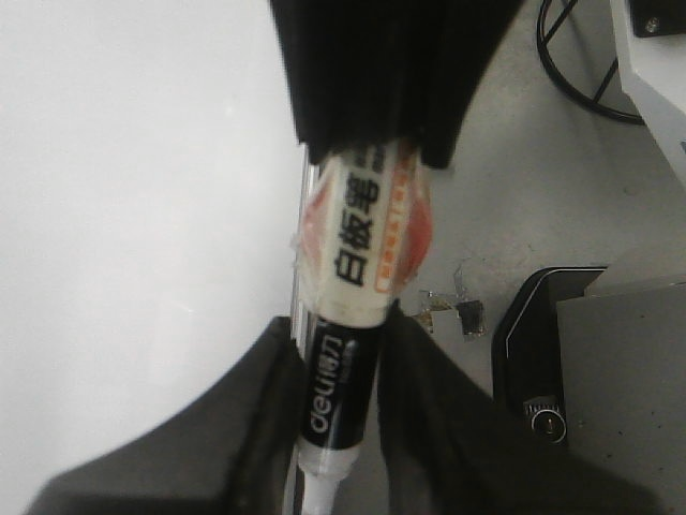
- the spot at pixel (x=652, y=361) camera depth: 60.0 cm
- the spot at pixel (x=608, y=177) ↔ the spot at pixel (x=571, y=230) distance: 14.3 cm
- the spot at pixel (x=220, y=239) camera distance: 38.0 cm
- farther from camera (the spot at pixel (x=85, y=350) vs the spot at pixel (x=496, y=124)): the spot at pixel (x=496, y=124)
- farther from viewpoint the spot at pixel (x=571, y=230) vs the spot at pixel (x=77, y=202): the spot at pixel (x=571, y=230)
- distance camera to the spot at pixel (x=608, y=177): 111.8 cm
